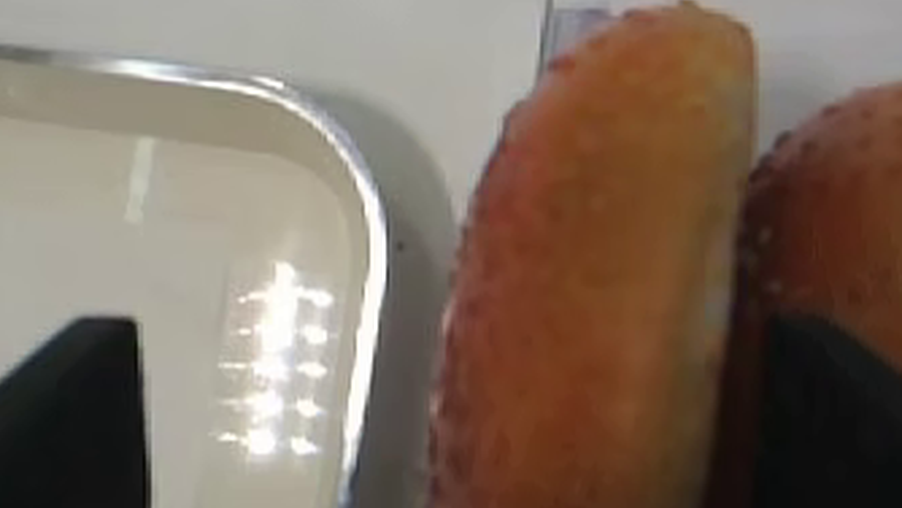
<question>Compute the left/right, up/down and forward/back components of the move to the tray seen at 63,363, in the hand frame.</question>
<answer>3.1 cm to the left, 1.2 cm up and 1.3 cm back, relative to the hand.</answer>
